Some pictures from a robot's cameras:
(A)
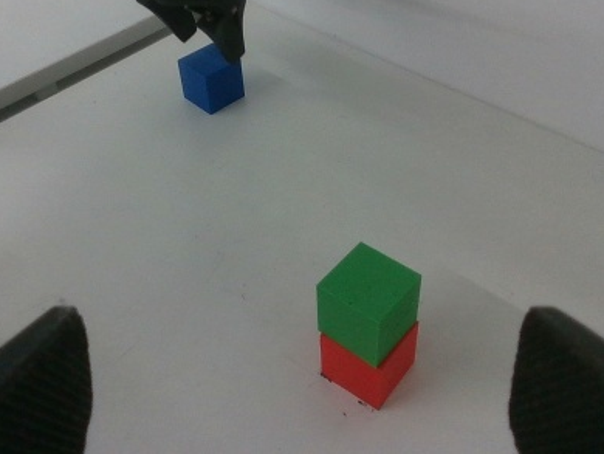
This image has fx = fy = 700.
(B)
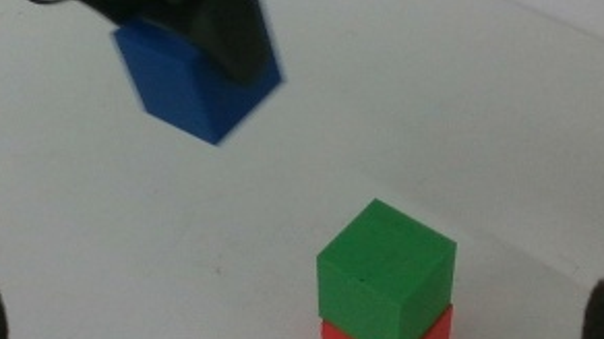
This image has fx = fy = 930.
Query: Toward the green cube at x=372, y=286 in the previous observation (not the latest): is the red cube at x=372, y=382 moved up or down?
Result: up
